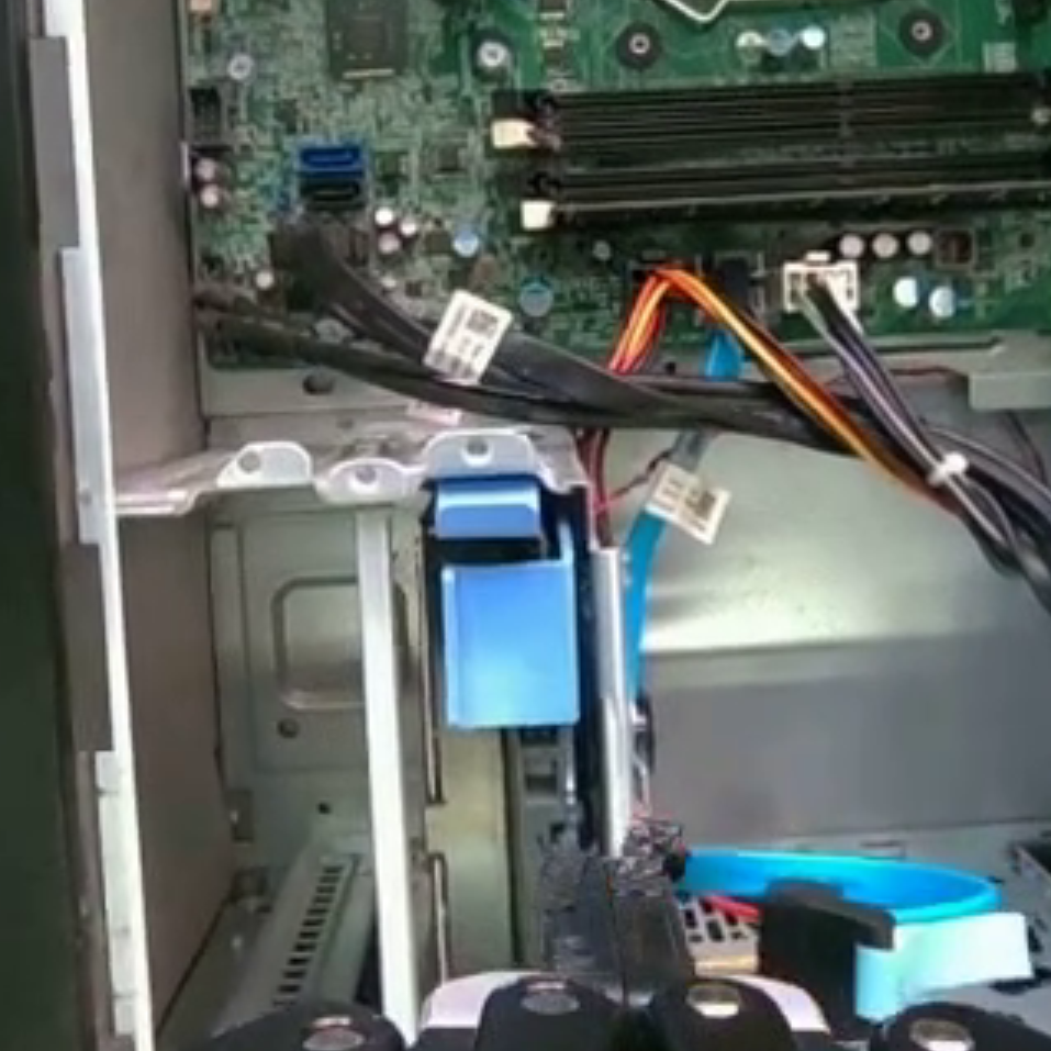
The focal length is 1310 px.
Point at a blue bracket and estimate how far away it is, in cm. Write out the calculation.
Position in the image: (509, 597)
Opposite edges: (500, 477), (516, 727)
Apparent size = sqrt((516 - 500)^2 + (727 - 477)^2) = 251 px
Real size ≈ 4.0 cm
Distance = focal length * real size / apparent size = 1310 * 4.0 / 251 = 20.9 cm
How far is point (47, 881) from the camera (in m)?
0.19
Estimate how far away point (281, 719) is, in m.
0.36
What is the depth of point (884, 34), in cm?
34.2
